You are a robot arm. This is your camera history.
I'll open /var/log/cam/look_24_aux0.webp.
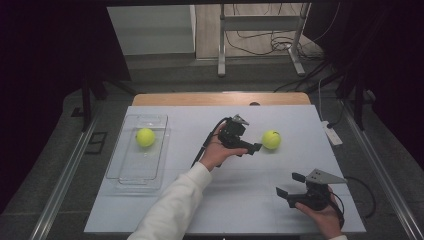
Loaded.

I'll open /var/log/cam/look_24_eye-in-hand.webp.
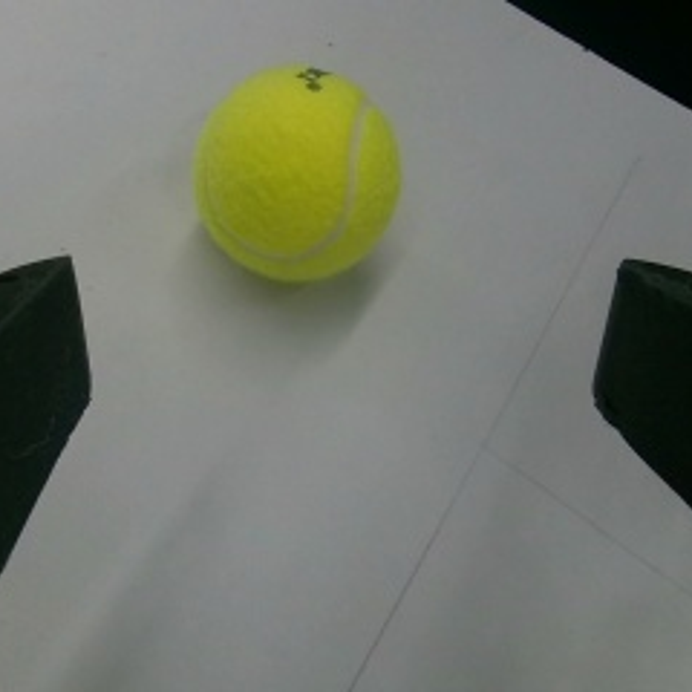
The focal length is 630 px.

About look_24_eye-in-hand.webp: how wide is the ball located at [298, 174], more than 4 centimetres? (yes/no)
Yes.
